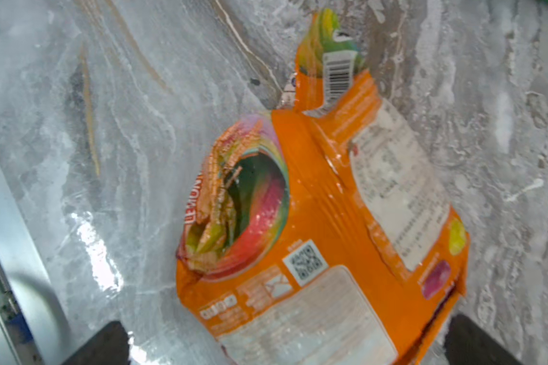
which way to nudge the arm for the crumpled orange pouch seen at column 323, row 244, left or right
right
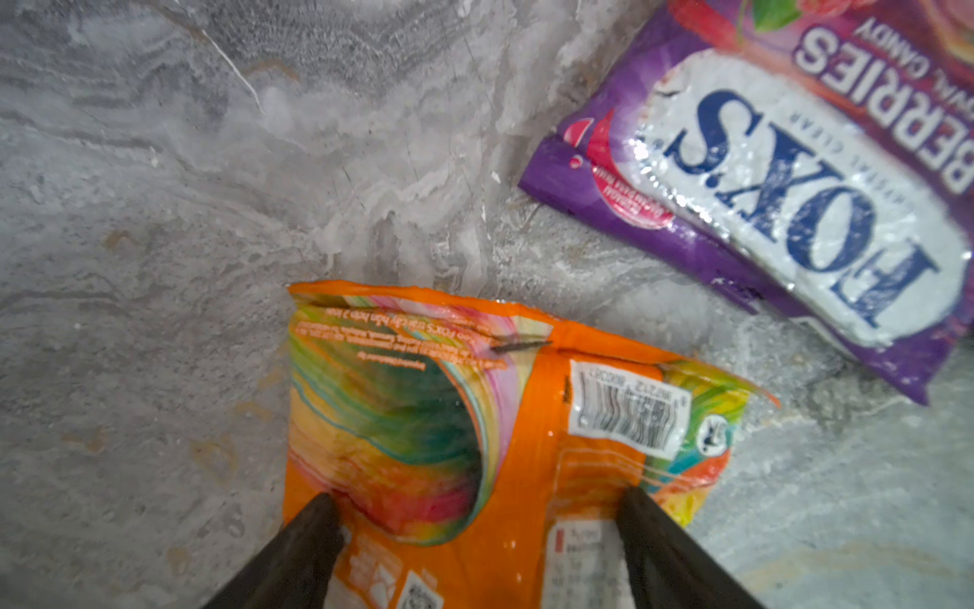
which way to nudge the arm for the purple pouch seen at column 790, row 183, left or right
right
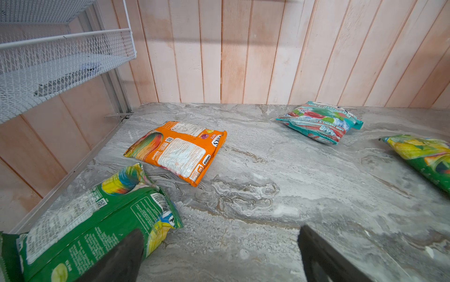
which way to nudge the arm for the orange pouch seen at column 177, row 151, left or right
left
